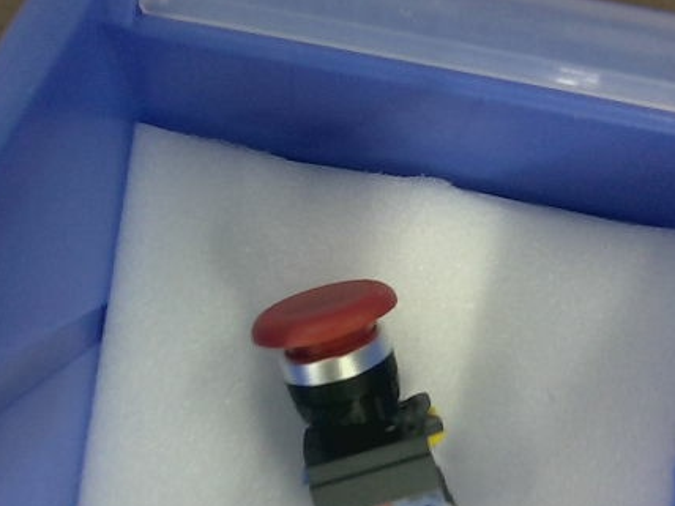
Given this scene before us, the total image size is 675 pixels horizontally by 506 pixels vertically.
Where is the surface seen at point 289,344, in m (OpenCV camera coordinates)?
(-0.012, 0.023, 0.182)

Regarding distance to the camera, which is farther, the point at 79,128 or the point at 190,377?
the point at 190,377

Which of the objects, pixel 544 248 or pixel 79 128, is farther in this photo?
pixel 544 248

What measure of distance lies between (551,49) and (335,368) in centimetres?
9.4

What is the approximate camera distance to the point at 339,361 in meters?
0.185

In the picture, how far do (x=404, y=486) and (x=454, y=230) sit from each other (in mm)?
74

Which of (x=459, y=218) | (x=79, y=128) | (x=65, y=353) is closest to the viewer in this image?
(x=79, y=128)

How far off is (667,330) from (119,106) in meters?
0.170

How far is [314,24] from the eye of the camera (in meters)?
0.170

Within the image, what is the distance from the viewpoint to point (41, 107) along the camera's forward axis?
147mm

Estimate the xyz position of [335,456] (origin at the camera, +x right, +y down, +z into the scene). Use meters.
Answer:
(-0.001, 0.054, 0.192)

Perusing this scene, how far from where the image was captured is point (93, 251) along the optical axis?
19.7 cm

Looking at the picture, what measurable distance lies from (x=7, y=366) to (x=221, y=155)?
8.7 centimetres

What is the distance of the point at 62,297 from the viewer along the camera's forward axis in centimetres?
17.9

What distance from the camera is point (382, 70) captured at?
17.2cm

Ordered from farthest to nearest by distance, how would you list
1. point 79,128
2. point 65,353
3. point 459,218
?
point 459,218 → point 65,353 → point 79,128

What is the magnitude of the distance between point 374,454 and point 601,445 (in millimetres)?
78

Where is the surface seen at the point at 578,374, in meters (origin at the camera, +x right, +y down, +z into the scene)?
(0.072, 0.037, 0.221)

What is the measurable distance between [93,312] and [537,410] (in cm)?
13.5

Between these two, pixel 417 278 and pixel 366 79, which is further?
pixel 417 278

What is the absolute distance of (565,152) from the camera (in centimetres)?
19.2

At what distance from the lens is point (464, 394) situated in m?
0.221

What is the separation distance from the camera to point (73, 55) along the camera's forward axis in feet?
0.516
